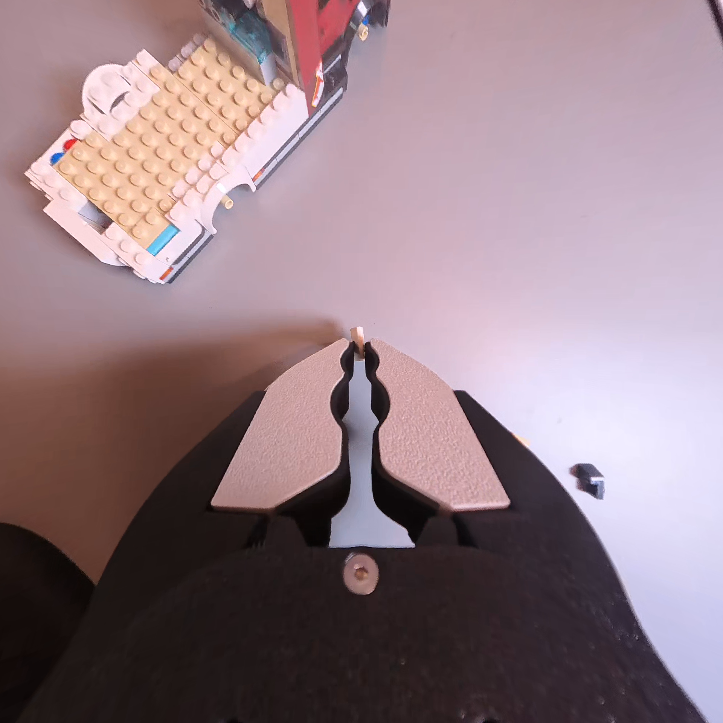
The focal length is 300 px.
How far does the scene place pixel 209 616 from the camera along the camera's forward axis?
45 mm

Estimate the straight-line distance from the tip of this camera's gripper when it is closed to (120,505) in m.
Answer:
0.146

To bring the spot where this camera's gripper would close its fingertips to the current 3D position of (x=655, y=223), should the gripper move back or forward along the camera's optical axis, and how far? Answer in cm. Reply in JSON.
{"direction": "forward", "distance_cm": 2.0}

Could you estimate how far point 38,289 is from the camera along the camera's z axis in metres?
0.149

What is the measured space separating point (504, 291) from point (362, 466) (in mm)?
120

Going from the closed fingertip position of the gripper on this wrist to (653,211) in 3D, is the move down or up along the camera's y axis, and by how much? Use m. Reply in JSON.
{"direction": "up", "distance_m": 0.073}

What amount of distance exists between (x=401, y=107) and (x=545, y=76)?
7.9 cm

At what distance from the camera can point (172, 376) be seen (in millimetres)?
153

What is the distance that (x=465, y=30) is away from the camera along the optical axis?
15.8 centimetres

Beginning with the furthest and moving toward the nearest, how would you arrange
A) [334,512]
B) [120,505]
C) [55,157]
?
[120,505], [55,157], [334,512]

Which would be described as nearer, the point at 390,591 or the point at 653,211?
the point at 390,591

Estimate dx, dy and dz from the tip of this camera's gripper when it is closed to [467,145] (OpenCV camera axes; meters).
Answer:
(0.056, -0.105, 0.015)

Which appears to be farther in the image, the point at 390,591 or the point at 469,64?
the point at 469,64

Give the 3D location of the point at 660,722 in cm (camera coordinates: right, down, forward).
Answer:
(3.7, 4.5, 3.8)

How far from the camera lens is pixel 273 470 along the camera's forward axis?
71mm

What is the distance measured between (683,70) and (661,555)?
10.41 inches

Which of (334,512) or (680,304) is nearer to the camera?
(334,512)

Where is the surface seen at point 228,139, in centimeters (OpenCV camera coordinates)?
(-5.9, -9.7, 13.3)

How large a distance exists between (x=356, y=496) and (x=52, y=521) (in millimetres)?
152

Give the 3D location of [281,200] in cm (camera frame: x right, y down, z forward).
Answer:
(-4.1, -8.2, 15.5)

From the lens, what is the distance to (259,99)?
135 millimetres

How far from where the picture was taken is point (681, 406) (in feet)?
0.547

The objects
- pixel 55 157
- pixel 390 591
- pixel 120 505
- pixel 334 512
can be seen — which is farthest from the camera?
pixel 120 505

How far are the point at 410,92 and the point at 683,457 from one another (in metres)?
0.245

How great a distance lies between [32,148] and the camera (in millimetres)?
148

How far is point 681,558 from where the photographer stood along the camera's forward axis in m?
0.168

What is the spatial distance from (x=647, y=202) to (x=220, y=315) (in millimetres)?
235
